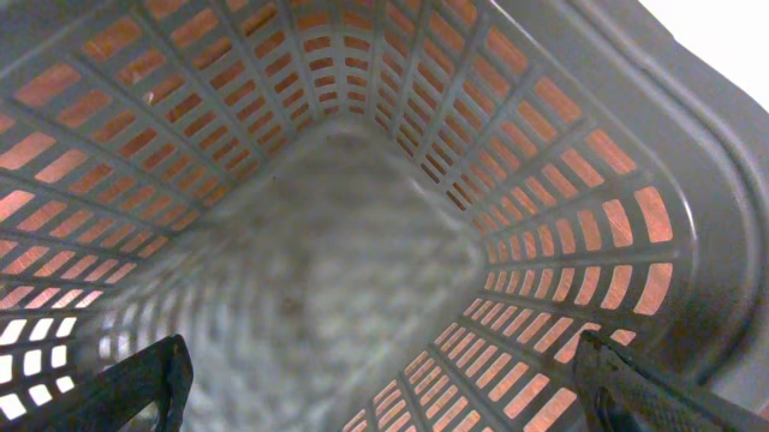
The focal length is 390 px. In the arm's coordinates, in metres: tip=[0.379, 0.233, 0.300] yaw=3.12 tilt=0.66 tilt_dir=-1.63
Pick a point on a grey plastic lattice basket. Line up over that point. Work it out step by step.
Grey plastic lattice basket: at (574, 143)
Going straight down, the gripper lands at: (375, 312)
Error right in the image ~ 0.097 m
Error up in the image ~ 0.090 m
Image right, in the arm's axes = (cos(yaw), sin(yaw)) = (cos(3.12), sin(3.12)) = (-1.000, 0.022)
Image up, in the arm's axes = (-sin(yaw), cos(yaw)) = (-0.022, -1.000)
Move = error right * image right + error up * image up = 0.097 * (-1.000, 0.022) + 0.090 * (-0.022, -1.000) = (-0.099, -0.088) m
Target = tip + move = (0.379, 0.233) + (-0.099, -0.088) = (0.280, 0.145) m
Distance to move = sqrt((-0.099)**2 + (-0.088)**2) = 0.132 m
Lined up before moving (within 0.02 m)? 0.132 >= 0.02, so no
